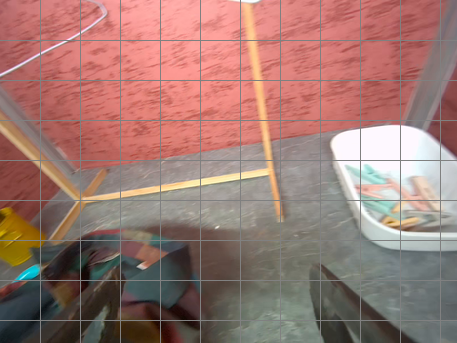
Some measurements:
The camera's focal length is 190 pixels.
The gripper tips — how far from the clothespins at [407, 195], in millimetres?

approx. 437 millimeters

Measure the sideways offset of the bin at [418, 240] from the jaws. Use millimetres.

right by 287 millimeters

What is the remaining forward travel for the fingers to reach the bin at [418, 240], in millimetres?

approx. 140 millimeters

